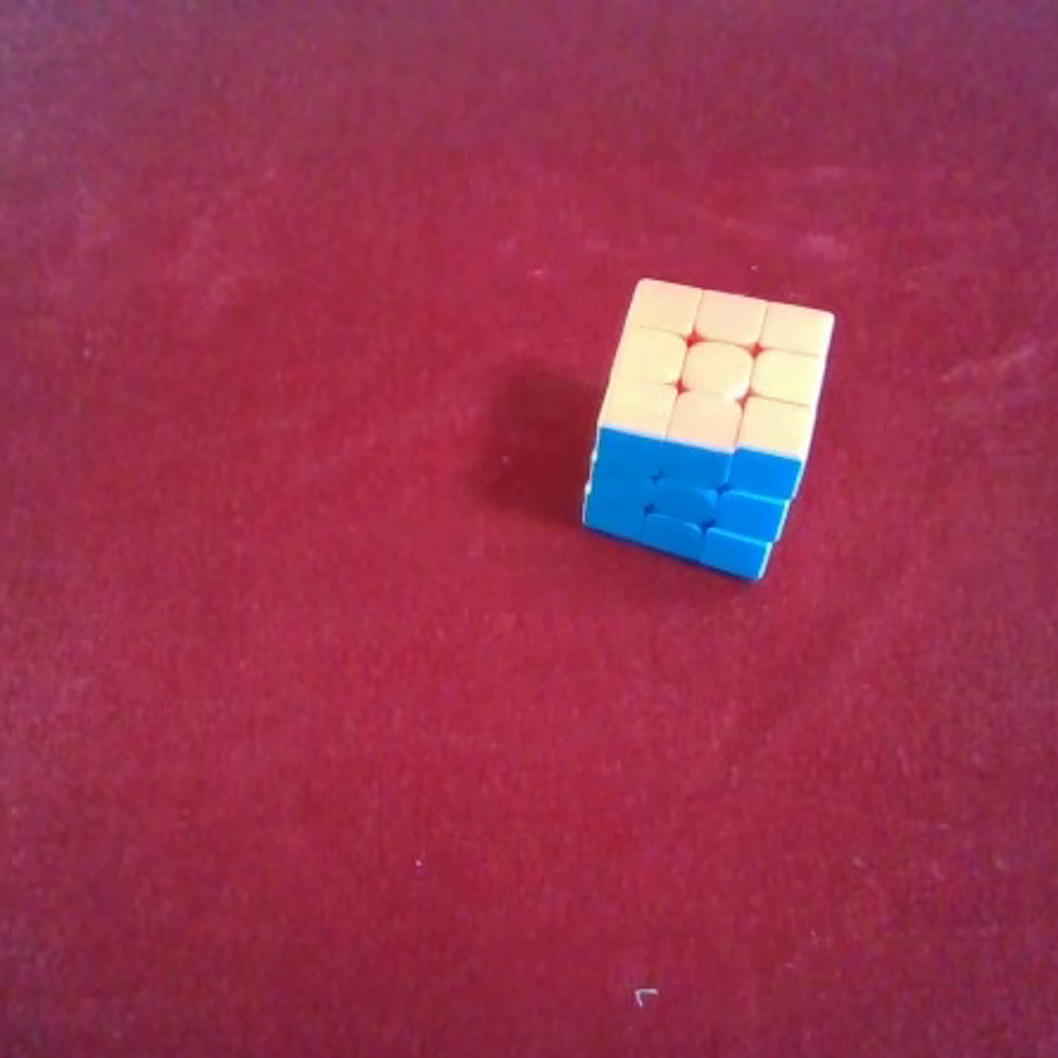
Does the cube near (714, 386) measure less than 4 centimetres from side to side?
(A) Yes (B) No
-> B
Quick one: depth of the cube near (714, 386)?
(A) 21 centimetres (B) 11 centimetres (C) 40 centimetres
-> C
